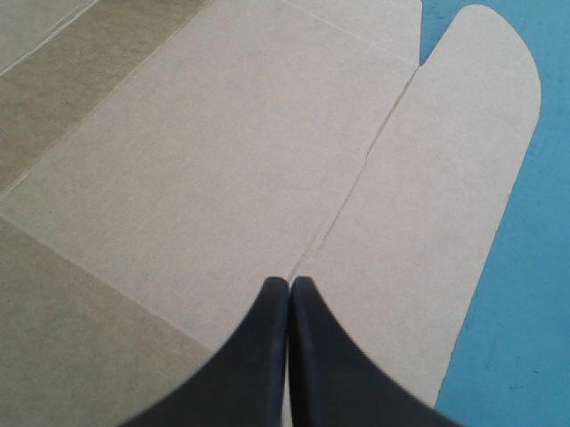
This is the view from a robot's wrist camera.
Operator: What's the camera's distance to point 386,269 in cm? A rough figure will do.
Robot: 28 cm
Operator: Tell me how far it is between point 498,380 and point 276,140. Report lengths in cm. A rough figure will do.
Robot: 20 cm
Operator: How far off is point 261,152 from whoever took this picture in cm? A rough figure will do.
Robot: 31 cm
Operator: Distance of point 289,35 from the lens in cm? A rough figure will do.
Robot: 38 cm
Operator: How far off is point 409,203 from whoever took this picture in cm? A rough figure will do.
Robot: 30 cm
